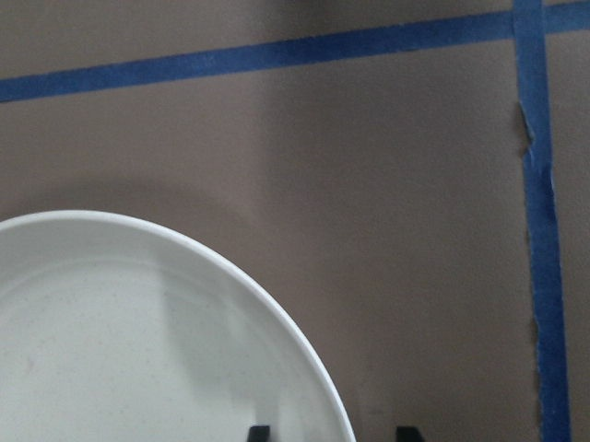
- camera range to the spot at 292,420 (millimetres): 157
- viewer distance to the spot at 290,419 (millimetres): 157
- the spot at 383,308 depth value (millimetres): 161
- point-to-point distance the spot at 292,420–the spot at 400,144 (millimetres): 110
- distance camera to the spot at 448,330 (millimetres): 158
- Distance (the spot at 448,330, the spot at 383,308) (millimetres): 24
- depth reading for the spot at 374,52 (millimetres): 158
